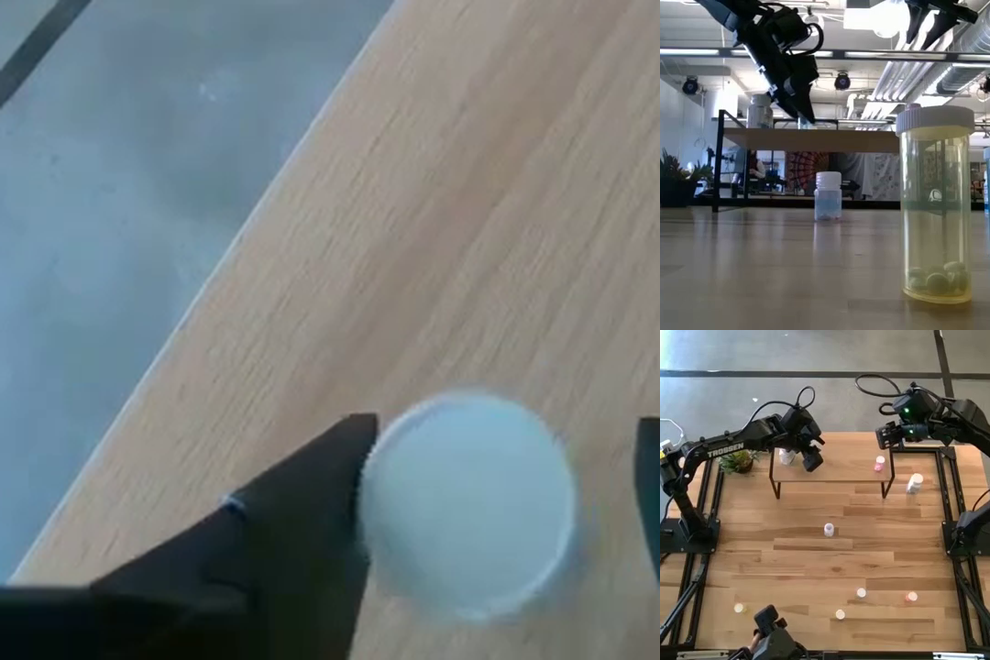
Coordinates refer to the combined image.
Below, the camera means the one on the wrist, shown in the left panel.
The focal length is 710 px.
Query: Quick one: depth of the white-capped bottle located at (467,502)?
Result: 7.9 centimeters
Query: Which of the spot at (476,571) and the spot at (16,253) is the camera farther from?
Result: the spot at (16,253)
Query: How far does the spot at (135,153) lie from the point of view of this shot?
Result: 149.4 centimeters
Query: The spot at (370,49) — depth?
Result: 18.3 centimeters
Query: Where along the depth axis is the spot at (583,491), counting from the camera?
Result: 13.3 centimeters
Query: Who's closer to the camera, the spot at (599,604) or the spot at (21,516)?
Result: the spot at (599,604)
